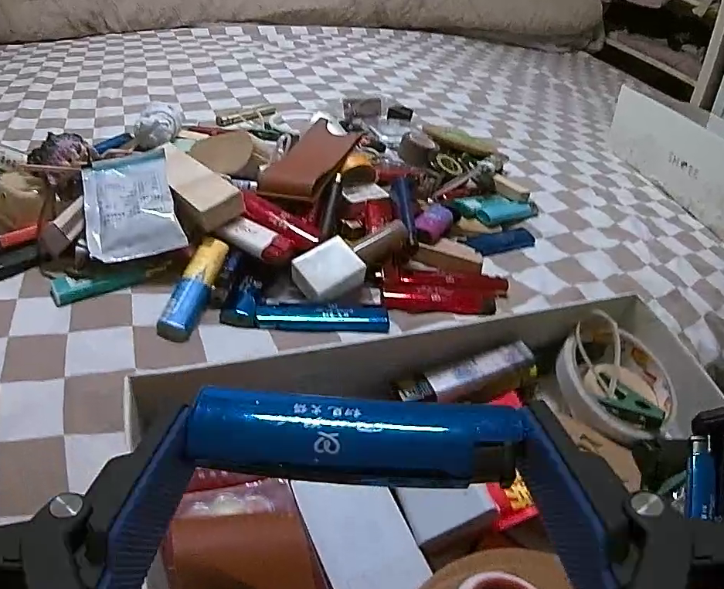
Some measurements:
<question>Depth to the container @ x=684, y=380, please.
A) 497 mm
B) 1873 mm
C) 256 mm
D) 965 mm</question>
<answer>C</answer>
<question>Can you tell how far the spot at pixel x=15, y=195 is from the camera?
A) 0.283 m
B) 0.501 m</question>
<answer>A</answer>
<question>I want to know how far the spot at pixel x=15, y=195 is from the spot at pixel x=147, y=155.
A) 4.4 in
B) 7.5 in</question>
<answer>A</answer>
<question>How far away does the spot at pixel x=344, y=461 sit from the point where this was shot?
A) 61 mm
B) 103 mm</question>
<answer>B</answer>
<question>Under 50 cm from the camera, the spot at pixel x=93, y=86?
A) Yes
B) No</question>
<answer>B</answer>
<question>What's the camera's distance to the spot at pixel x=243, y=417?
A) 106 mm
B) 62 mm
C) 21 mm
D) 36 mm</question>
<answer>A</answer>
